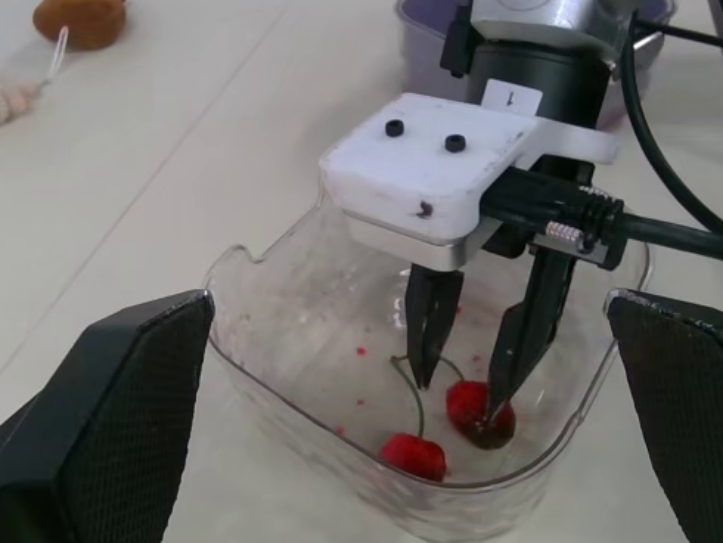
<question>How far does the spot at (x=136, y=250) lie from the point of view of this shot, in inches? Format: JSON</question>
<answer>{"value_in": 13.7}</answer>
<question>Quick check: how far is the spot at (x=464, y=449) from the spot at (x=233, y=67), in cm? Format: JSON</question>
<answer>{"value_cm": 38.1}</answer>
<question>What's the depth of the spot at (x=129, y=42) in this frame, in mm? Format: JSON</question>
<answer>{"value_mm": 542}</answer>
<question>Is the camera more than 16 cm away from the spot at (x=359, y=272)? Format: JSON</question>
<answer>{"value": true}</answer>
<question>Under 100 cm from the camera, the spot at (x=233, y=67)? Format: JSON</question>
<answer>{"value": true}</answer>
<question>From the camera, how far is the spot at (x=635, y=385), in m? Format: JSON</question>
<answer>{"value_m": 0.093}</answer>
